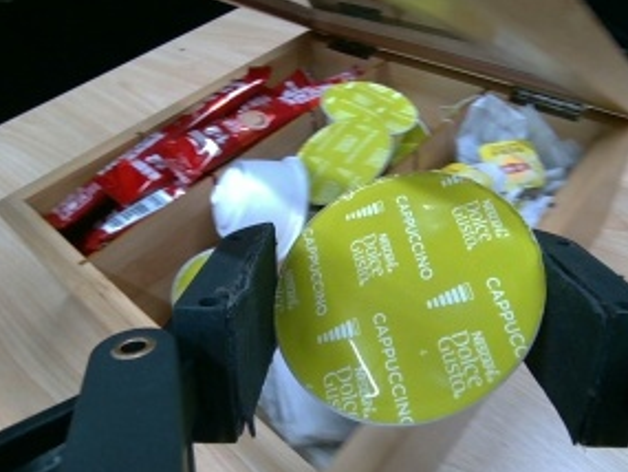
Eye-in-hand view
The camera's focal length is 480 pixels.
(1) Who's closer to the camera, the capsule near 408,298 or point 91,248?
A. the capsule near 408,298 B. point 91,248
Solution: A
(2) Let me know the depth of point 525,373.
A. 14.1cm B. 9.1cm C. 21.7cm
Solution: C
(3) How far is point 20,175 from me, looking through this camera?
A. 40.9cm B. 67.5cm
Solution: A
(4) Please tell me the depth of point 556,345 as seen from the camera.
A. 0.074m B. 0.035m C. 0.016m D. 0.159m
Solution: A
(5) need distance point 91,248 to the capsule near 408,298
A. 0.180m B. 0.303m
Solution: A
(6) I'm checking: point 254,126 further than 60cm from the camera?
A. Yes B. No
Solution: B
